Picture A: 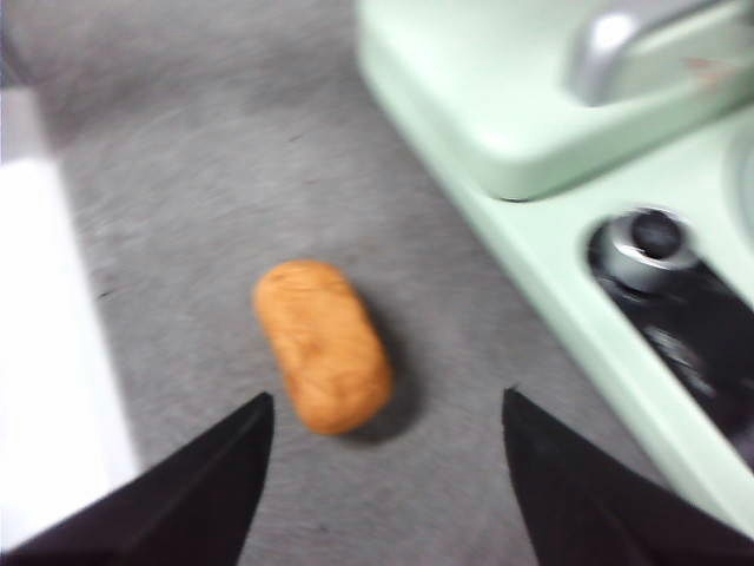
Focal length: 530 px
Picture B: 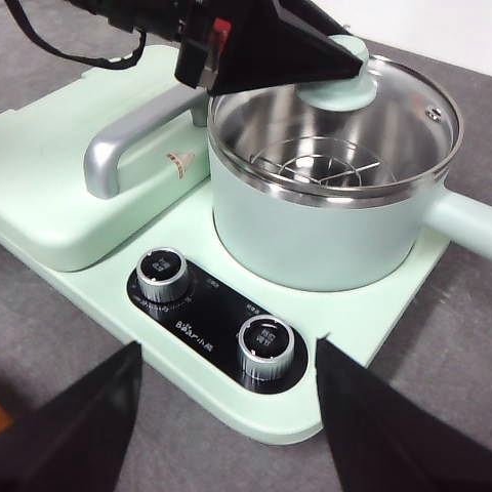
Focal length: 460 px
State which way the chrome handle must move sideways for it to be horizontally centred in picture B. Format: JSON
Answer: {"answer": "right"}
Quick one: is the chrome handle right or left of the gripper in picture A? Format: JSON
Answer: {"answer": "right"}
